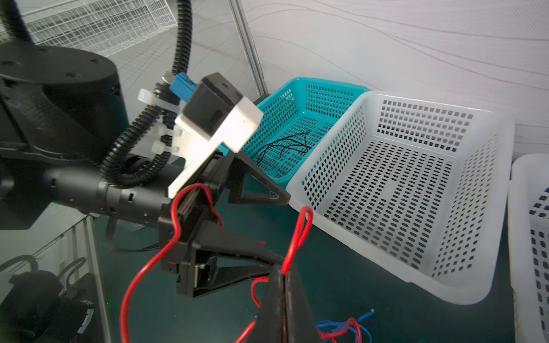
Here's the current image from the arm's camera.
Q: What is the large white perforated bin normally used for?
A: Holding and storing items
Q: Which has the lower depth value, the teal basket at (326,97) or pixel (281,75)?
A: teal basket at (326,97)
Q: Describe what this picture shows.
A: A black robot arm with a gripper is over a dark table with red, blue and black cables, with white and teal plastic baskets behind them.
